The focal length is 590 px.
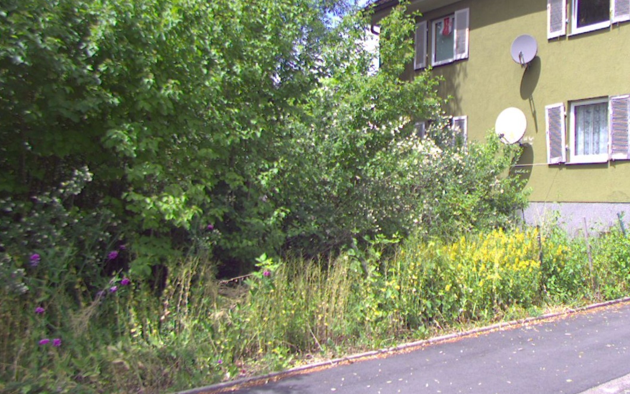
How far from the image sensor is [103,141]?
5.36m

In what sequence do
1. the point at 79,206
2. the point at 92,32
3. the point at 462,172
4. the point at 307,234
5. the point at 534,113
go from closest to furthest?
the point at 92,32, the point at 79,206, the point at 307,234, the point at 462,172, the point at 534,113

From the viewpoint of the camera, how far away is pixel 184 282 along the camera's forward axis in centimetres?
559

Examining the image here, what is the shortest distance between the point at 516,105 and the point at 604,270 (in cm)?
597

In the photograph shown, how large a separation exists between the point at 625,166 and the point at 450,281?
7041mm

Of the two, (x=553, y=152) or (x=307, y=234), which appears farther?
(x=553, y=152)

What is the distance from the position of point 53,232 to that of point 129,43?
164 centimetres

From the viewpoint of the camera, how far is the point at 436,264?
6.62 metres

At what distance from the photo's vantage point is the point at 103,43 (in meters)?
5.20

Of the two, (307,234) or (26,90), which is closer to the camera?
(26,90)

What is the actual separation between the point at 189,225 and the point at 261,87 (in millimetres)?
3167

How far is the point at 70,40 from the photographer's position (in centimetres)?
532

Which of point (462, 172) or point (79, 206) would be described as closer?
point (79, 206)

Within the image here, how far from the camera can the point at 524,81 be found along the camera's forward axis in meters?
13.5

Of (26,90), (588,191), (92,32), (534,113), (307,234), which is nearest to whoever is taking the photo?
(92,32)

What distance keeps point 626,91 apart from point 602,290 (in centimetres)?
526

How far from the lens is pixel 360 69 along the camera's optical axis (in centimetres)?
809

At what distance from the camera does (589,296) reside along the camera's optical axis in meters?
7.81

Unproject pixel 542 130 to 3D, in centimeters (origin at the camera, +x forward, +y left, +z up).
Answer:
(1307, -523, 147)

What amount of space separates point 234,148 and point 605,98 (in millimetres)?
9147

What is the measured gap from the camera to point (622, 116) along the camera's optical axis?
1145cm

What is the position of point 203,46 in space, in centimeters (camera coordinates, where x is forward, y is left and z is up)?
(541, 99, 130)

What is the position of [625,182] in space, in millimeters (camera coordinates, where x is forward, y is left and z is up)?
(11429, -6332, 292)
